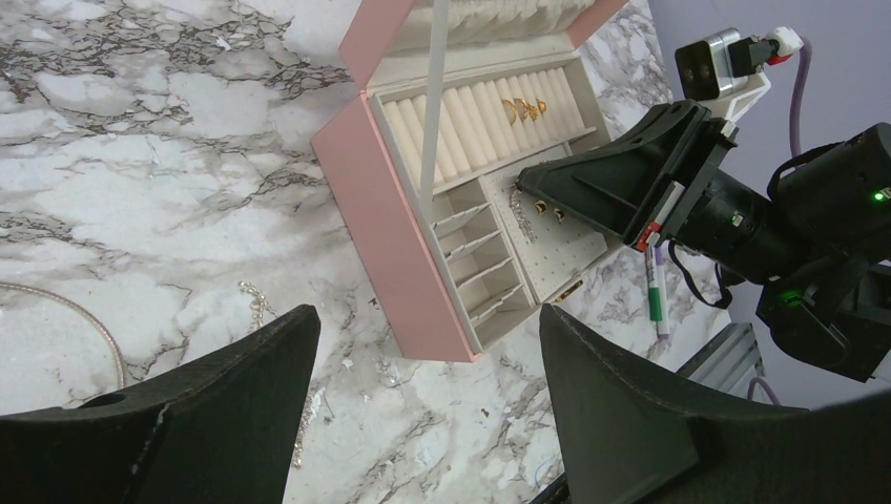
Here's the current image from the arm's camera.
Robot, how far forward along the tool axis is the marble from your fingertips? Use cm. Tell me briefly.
Looks like 16.2 cm.
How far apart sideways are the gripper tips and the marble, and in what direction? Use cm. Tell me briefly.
Looks like 15.7 cm left.
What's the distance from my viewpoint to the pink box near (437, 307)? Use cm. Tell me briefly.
Maybe 27.8 cm.
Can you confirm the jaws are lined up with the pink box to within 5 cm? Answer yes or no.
no
